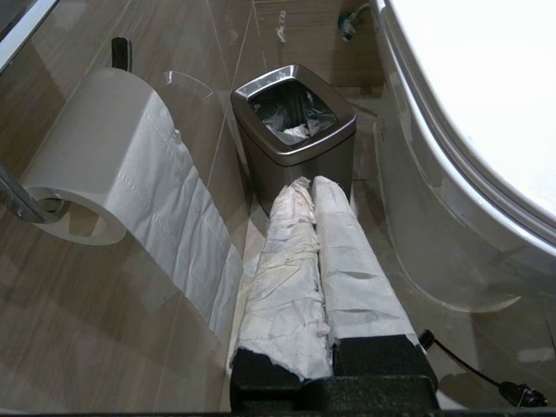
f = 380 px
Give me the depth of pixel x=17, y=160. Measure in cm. 25.7 cm.
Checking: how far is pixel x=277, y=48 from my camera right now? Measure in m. 1.157 m.
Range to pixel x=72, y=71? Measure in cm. 30.6 cm.
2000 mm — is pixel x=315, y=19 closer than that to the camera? Yep.
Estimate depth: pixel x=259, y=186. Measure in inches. 33.6 in.
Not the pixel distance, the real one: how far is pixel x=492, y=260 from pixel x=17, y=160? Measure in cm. 48.2 cm.
